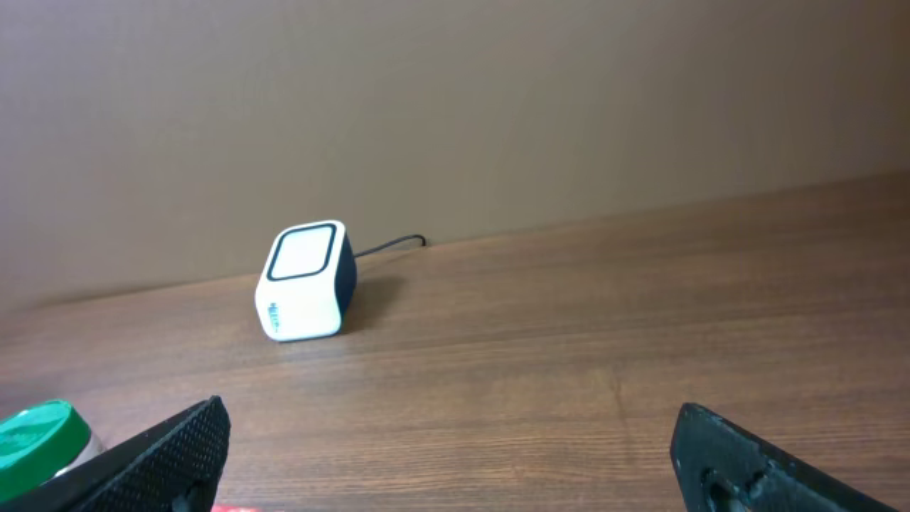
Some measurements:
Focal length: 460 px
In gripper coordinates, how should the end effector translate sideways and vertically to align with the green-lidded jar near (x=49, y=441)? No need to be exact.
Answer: The sideways and vertical offset from the gripper's axis to the green-lidded jar near (x=49, y=441) is 25cm to the left and 16cm down.
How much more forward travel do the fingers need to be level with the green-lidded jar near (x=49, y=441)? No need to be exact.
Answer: Only counting the approach direction, the green-lidded jar near (x=49, y=441) is forward of the fingertip plane by 14cm.
